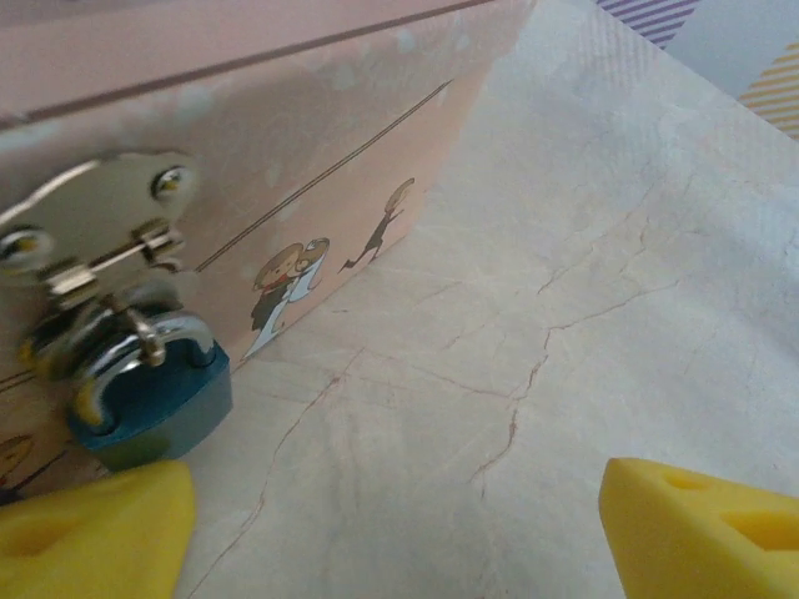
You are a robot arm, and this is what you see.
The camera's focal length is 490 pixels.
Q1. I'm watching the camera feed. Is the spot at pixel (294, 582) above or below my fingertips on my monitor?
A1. Below

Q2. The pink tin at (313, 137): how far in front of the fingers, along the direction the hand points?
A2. ~17 millimeters

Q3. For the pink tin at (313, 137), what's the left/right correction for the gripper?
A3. 14 millimeters to the left

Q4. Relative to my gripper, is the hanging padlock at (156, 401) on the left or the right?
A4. Left

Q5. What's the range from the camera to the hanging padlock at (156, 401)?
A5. ~79 millimeters

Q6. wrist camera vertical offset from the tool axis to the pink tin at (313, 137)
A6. 61 millimeters up

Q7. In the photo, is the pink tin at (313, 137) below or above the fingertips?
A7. Above

